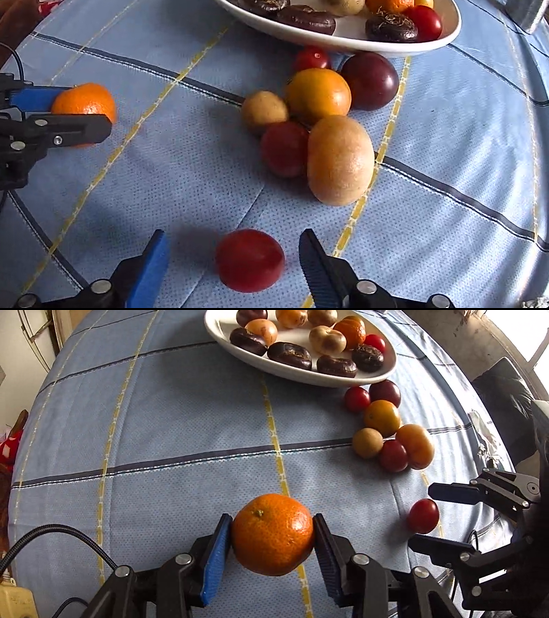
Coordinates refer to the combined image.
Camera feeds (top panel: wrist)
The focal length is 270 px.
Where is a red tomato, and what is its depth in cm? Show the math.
Pixel: (249, 260)
Edge pixels: (214, 259), (285, 262)
Size in pixels = sqrt((285 - 214)^2 + (262 - 259)^2) = 71 px
Real size: about 3.2 cm
Depth = focal length * real size / size in pixels = 270 * 3.2 / 71 = 12.2 cm
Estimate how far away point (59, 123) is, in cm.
12.2
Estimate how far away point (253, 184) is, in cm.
15.7
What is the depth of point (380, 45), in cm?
14.0
